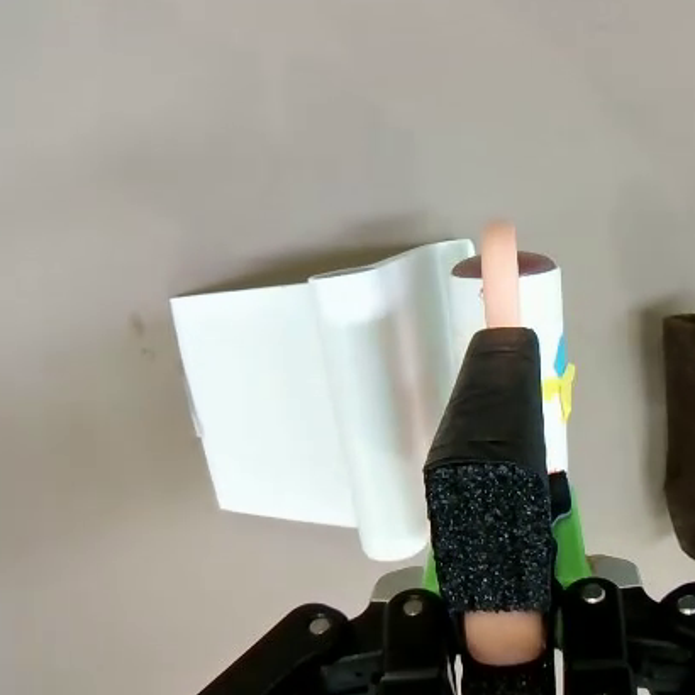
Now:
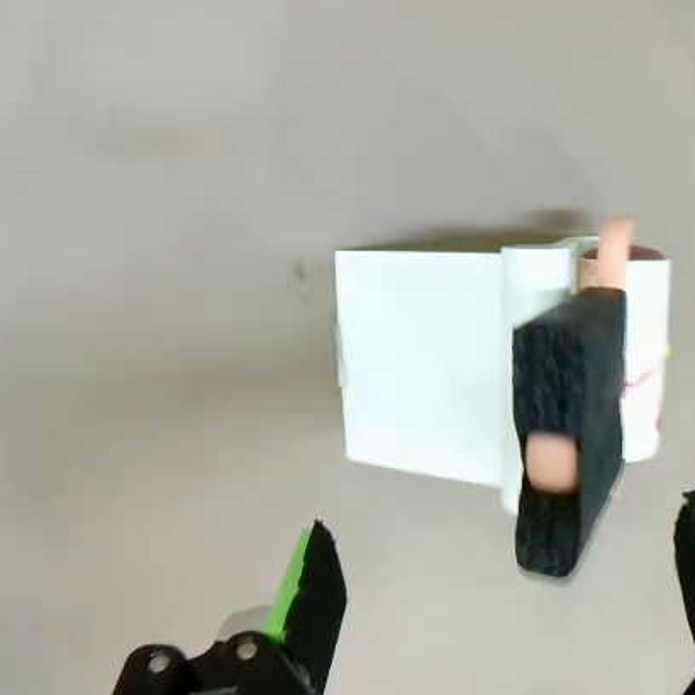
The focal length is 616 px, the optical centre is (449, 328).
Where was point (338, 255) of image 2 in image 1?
[173, 302]
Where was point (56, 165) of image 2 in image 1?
out of view
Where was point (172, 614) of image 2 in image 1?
[85, 678]
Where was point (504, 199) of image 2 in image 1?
[346, 215]
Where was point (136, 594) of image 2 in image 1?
[47, 661]
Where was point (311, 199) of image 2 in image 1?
[138, 247]
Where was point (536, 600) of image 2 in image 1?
hidden
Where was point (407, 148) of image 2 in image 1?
[232, 177]
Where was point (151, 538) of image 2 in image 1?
[48, 606]
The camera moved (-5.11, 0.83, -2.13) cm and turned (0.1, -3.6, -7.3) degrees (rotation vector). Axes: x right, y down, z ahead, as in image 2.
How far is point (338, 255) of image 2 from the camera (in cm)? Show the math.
Match in image 1: (173, 302)
Lens distortion: too large to triangulate
Depth by eye ≈ 28.0 cm
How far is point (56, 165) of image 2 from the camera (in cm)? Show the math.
Match in image 1: out of view, so can't triangulate
Depth by eye ≈ 22.6 cm
